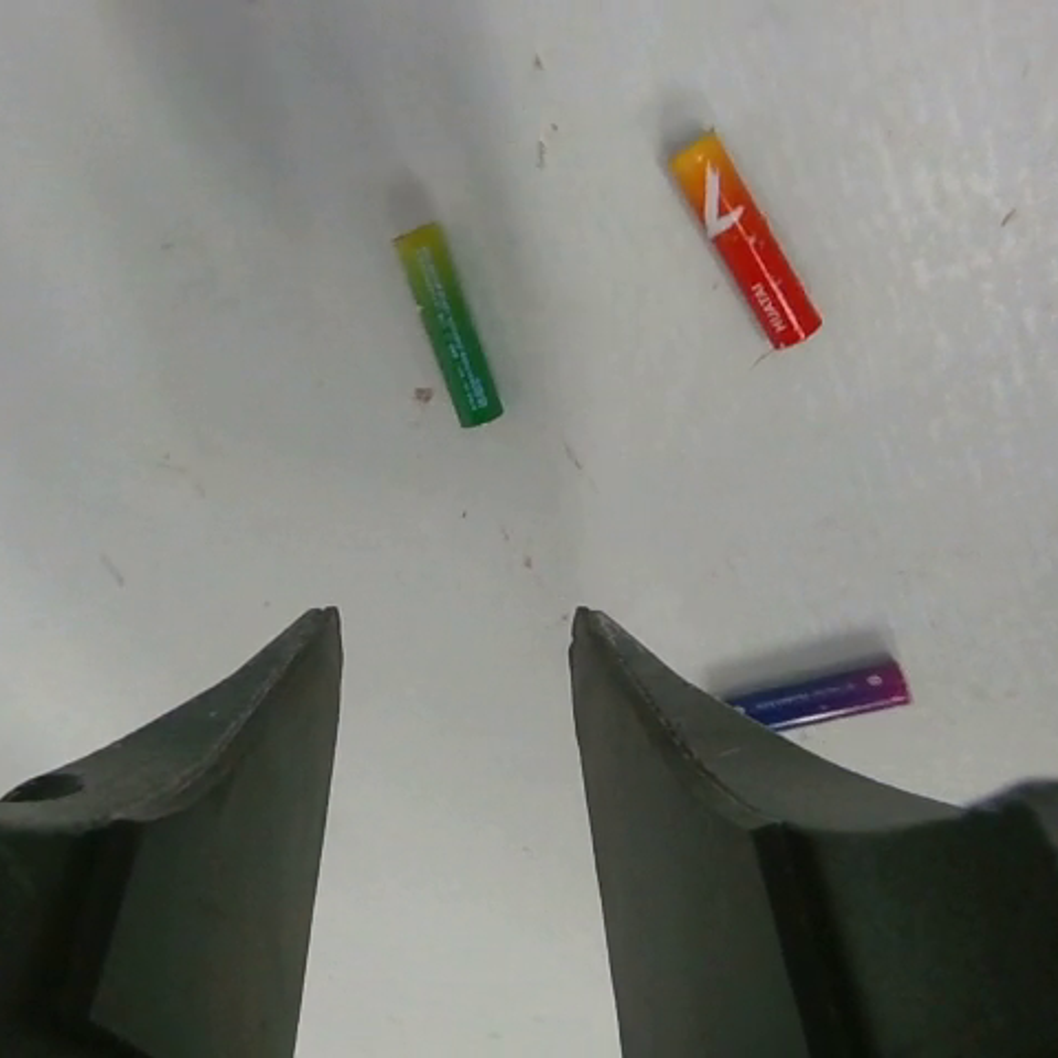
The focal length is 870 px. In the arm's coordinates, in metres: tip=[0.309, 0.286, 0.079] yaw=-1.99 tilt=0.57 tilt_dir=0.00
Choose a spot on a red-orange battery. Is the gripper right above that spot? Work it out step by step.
Red-orange battery: pixel (739, 230)
Spot straight below the gripper: (522, 514)
Error right in the image: about 0.042 m
Error up in the image: about 0.064 m
Image right, in the arm's axes = (cos(yaw), sin(yaw)) = (cos(-1.99), sin(-1.99)) = (-0.407, -0.913)
Image up, in the arm's axes = (-sin(yaw), cos(yaw)) = (0.913, -0.407)
Move = error right * image right + error up * image up = 0.042 * (-0.407, -0.913) + 0.064 * (0.913, -0.407) = (0.041, -0.064) m
Goal = tip + move = (0.309, 0.286) + (0.041, -0.064) = (0.350, 0.222) m
Length of the move = sqrt(0.041^2 + (-0.064)^2) = 0.076 m
Lined up (within 0.02 m)? 0.076 >= 0.02, so no
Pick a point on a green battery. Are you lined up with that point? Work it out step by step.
Green battery: pixel (424, 254)
Spot straight below the gripper: (522, 514)
Error right in the image: about -0.020 m
Error up in the image: about 0.059 m
Image right, in the arm's axes = (cos(yaw), sin(yaw)) = (cos(-1.99), sin(-1.99)) = (-0.407, -0.913)
Image up, in the arm's axes = (-sin(yaw), cos(yaw)) = (0.913, -0.407)
Move = error right * image right + error up * image up = -0.020 * (-0.407, -0.913) + 0.059 * (0.913, -0.407) = (0.062, -0.006) m
Goal = tip + move = (0.309, 0.286) + (0.062, -0.006) = (0.371, 0.280) m
Length of the move = sqrt(0.062^2 + (-0.006)^2) = 0.062 m
Lined up (within 0.02 m)? 0.062 >= 0.02, so no
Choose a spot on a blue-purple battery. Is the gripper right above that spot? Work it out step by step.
Blue-purple battery: pixel (871, 688)
Spot straight below the gripper: (522, 514)
Error right in the image: about 0.082 m
Error up in the image: about -0.036 m
Image right, in the arm's axes = (cos(yaw), sin(yaw)) = (cos(-1.99), sin(-1.99)) = (-0.407, -0.913)
Image up, in the arm's axes = (-sin(yaw), cos(yaw)) = (0.913, -0.407)
Move = error right * image right + error up * image up = 0.082 * (-0.407, -0.913) + (-0.036) * (0.913, -0.407) = (-0.066, -0.060) m
Goal = tip + move = (0.309, 0.286) + (-0.066, -0.060) = (0.243, 0.226) m
Length of the move = sqrt((-0.066)^2 + (-0.060)^2) = 0.089 m
Lined up (within 0.02 m)? 0.089 >= 0.02, so no
